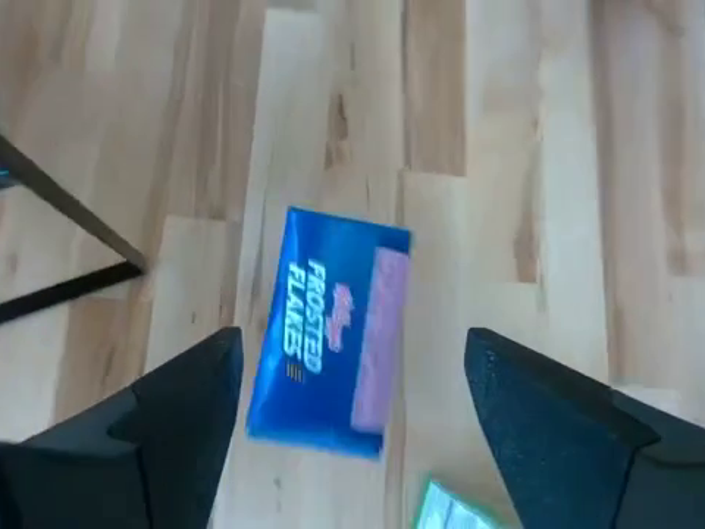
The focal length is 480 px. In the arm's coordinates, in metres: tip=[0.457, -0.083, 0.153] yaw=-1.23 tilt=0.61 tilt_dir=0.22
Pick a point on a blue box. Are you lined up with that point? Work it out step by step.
Blue box: at (337, 331)
Spot straight below the gripper: (342, 361)
Offset right in the image ~ -0.001 m
Offset up in the image ~ 0.009 m
Image right, in the arm's axes = (cos(yaw), sin(yaw)) = (cos(-1.23), sin(-1.23)) = (0.334, -0.942)
Image up, in the arm's axes = (-sin(yaw), cos(yaw)) = (0.942, 0.334)
Move = offset right * image right + offset up * image up = -0.001 * (0.334, -0.942) + 0.009 * (0.942, 0.334) = (0.008, 0.004) m
New position = tip + move = (0.457, -0.083) + (0.008, 0.004) = (0.465, -0.079) m
Length of the move = sqrt(0.008**2 + 0.004**2) = 0.009 m
Lined up (within 0.02 m)? 0.009 < 0.02, so yes
